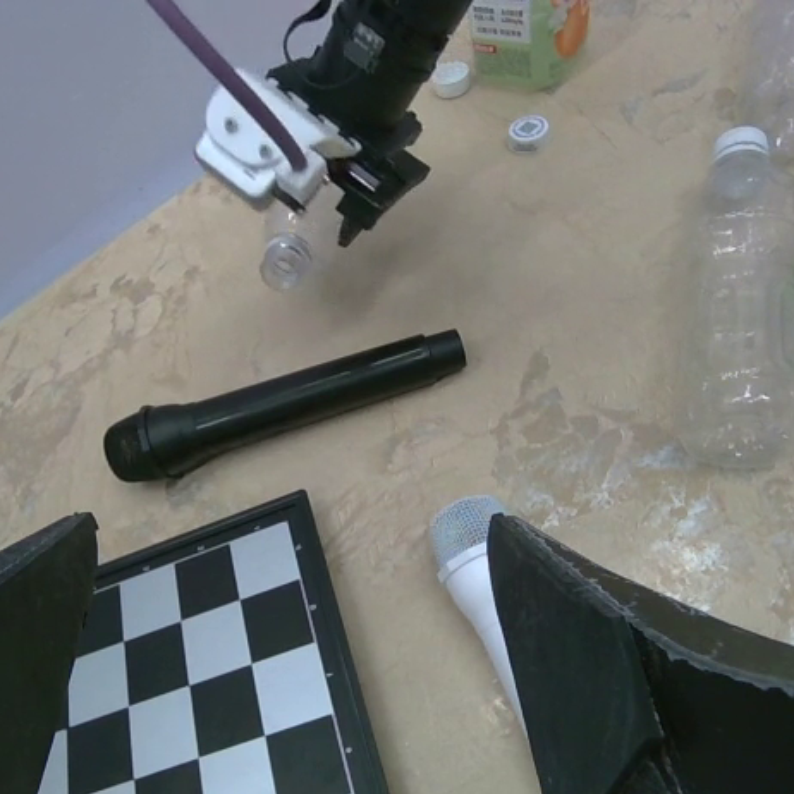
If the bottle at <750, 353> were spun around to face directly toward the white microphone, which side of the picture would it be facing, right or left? left
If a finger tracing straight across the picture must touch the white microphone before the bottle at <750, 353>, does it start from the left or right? left
